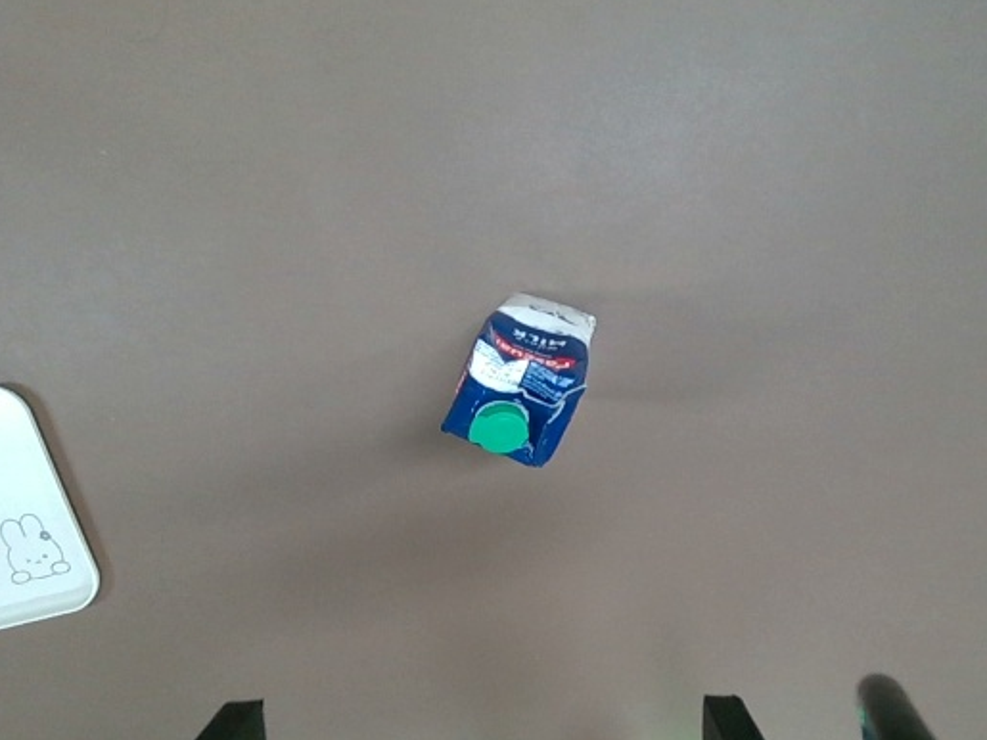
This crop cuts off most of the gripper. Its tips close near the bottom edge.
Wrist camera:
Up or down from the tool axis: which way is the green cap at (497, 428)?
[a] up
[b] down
a
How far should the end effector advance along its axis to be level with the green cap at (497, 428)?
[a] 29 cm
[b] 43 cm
a
